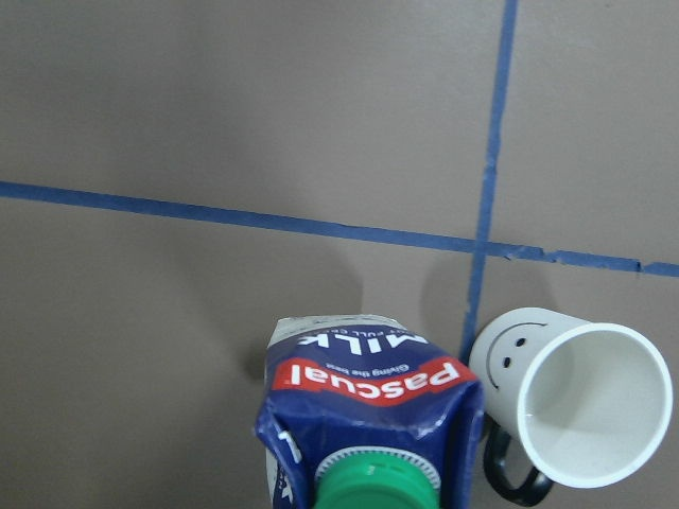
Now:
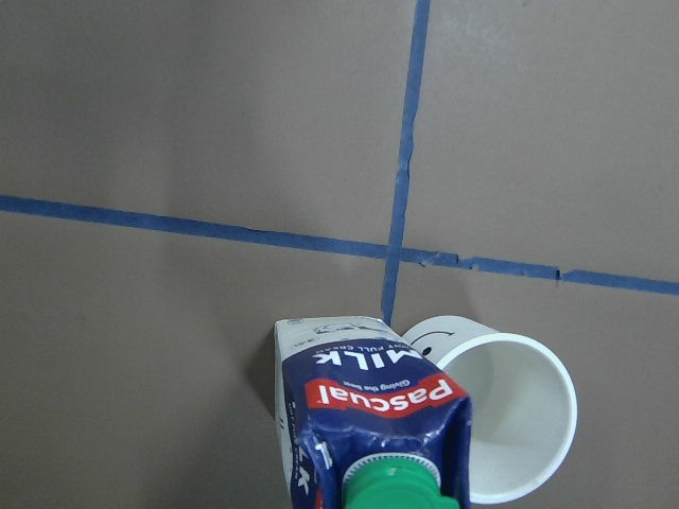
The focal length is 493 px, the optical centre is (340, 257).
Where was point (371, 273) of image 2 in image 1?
[458, 266]
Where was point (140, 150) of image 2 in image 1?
[245, 150]
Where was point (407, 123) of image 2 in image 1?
[495, 121]
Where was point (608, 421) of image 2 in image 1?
out of view
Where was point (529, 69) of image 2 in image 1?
[612, 68]
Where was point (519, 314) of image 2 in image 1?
[600, 306]
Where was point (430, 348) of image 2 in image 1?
[524, 339]
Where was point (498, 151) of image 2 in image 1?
[581, 147]
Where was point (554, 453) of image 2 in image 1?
[648, 438]
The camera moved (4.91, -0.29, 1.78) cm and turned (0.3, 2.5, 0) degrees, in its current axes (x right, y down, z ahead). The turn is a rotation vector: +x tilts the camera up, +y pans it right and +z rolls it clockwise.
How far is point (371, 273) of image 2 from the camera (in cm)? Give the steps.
In image 1: (458, 266)
Lens distortion: small
Corrected for the turn = (458, 266) rotated by (-0.3, -2.5, 0) degrees = (435, 268)
Parallax in x = 435 - 371 = 64 px
Pixels from centre = 435 - 340 = 95 px
Depth = (focal length * move right - pixels from centre * move ahead) / parallax = (493 * 4.91 - 95 * 1.78) / 64 = (2420.63 - 169.1) / 64 = 2251.53 / 64 = 35.2 cm
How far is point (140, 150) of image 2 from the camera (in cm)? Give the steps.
In image 1: (245, 150)
Lens distortion: small
Corrected for the turn = (245, 150) rotated by (-0.3, -2.5, 0) degrees = (223, 152)
Parallax in x = 223 - 140 = 83 px
Pixels from centre = 223 - 340 = -117 px
Depth = (focal length * move right - pixels from centre * move ahead) / parallax = (493 * 4.91 - (-117) * 1.78) / 83 = (2420.63 - (-208.26)) / 83 = 2628.89 / 83 = 31.7 cm
